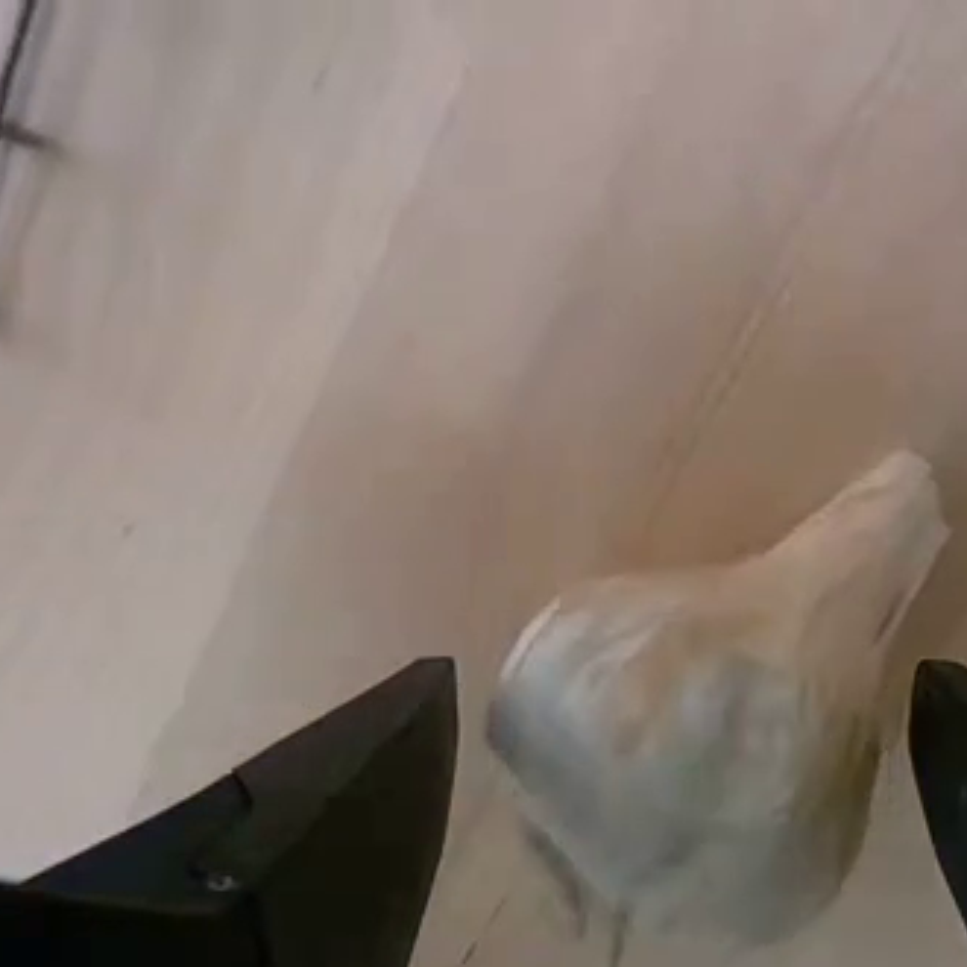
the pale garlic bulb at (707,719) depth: 10 centimetres
